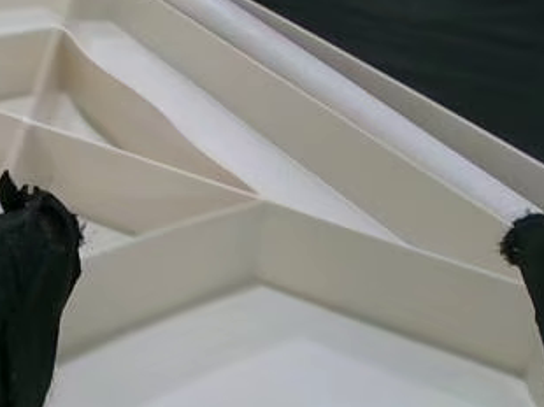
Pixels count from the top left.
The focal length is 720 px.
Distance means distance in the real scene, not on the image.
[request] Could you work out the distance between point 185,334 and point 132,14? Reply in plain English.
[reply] Straight line: 243 mm.
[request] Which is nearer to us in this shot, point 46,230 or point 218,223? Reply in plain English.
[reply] Point 46,230, I think.
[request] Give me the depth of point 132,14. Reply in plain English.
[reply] Approximately 409 mm.
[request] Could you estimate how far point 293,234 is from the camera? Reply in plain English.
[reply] Maybe 246 mm.
